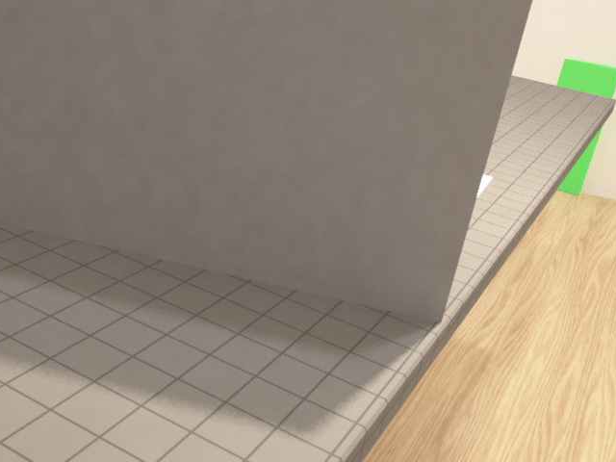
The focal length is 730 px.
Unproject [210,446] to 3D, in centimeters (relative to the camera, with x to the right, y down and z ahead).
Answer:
(-4.6, 10.1, 34.1)

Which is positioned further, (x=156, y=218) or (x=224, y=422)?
(x=156, y=218)

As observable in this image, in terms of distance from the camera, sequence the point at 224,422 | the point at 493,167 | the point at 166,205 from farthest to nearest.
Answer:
1. the point at 493,167
2. the point at 166,205
3. the point at 224,422

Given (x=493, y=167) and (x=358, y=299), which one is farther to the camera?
(x=493, y=167)

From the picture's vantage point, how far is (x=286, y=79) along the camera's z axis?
0.450 m

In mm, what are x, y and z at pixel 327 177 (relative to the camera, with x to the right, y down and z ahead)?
(13, -34, 470)

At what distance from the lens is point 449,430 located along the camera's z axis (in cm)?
167.7

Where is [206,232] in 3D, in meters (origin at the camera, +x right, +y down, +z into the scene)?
(-0.069, 0.001, 0.496)

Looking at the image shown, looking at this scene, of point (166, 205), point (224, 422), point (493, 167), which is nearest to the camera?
point (224, 422)

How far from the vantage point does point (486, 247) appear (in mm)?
636

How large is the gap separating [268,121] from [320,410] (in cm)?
18.4

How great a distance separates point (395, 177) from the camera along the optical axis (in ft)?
1.521

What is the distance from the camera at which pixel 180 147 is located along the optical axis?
476mm

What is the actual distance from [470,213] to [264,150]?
5.35 inches

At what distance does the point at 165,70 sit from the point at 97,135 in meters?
0.066

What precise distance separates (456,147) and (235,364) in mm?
187

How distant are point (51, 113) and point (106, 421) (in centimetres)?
22.9

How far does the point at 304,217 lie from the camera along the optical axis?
1.581 feet

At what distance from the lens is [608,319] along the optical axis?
2373 millimetres

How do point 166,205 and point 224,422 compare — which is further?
point 166,205

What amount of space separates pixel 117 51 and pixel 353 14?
15.0 cm

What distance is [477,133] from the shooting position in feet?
1.466

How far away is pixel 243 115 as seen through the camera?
0.462 m
